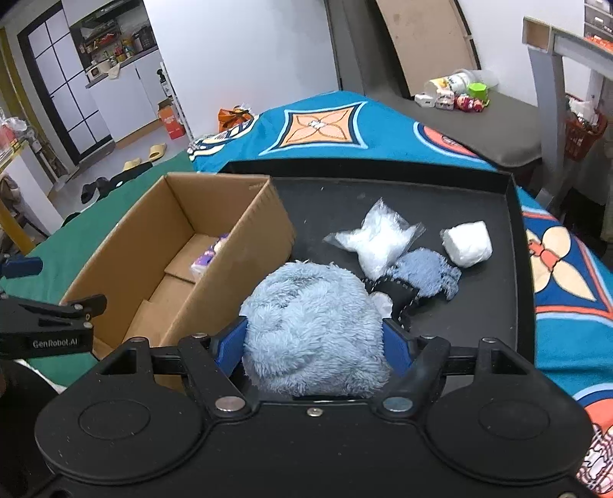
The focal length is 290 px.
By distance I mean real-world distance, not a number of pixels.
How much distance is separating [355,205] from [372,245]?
0.086 metres

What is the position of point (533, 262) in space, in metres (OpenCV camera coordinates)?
(0.223, 0.009, 0.229)

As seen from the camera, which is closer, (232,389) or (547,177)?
(232,389)

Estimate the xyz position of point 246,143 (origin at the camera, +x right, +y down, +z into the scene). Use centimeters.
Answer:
(-12.7, -20.4, 49.0)

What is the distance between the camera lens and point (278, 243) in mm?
249

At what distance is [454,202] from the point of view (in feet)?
0.975

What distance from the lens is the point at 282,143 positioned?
47.8 cm

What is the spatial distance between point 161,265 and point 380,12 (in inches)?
27.90

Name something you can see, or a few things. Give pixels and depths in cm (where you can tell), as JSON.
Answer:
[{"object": "clear plastic bag", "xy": [377, 238]}, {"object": "white soft block", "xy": [467, 243], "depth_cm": 22.8}, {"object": "box", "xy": [238, 245], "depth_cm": 20.1}, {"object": "blue fuzzy cloth", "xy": [425, 272], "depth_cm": 22.8}, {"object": "fluffy light-blue plush toy", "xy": [312, 329], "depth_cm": 11.5}, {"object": "teal patterned blanket", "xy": [326, 126], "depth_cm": 48.1}]

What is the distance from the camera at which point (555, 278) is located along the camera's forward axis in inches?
8.34

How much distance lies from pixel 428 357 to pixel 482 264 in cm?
20.8

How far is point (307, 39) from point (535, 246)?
4.992 feet

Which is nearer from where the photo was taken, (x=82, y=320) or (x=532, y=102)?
(x=82, y=320)

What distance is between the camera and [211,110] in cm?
127.5

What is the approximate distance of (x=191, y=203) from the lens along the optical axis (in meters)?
0.300

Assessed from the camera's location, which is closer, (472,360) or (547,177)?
(472,360)

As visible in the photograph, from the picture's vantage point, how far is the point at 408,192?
322 mm

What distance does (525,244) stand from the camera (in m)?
0.213
